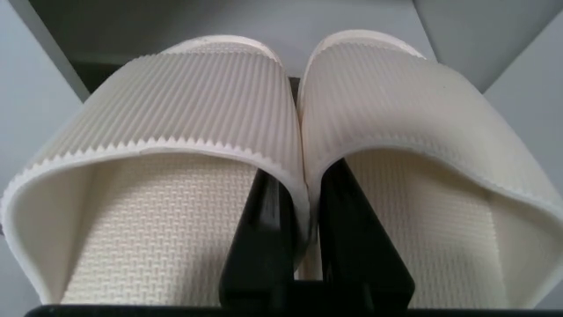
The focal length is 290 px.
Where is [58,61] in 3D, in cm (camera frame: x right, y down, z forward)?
(-12.3, -5.3, 15.9)

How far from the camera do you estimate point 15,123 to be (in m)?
0.196

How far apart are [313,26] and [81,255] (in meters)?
0.246

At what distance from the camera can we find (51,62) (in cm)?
15.4

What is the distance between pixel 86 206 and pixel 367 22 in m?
0.266

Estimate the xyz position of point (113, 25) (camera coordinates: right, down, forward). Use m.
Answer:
(-0.154, -0.122, 0.265)

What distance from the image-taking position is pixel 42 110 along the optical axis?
185 millimetres

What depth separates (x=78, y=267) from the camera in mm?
108

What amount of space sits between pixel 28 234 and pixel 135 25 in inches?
9.19

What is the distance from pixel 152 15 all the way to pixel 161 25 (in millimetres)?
17

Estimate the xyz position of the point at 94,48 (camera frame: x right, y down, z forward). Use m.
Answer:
(-0.164, -0.096, 0.253)

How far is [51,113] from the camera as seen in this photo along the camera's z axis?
0.614 feet

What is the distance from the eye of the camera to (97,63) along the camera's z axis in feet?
0.814

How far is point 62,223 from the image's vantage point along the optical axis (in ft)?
0.358

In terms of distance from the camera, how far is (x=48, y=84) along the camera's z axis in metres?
0.167

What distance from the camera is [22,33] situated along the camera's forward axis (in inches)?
5.50

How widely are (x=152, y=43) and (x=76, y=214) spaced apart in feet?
0.624
